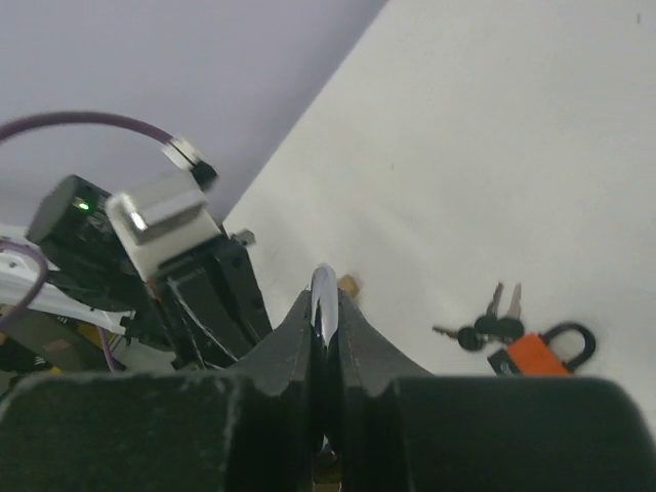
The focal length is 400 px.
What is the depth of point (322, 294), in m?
0.121
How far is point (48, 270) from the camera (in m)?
0.347
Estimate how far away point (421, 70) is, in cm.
54.4
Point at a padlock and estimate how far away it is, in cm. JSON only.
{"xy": [529, 356], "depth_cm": 29.4}
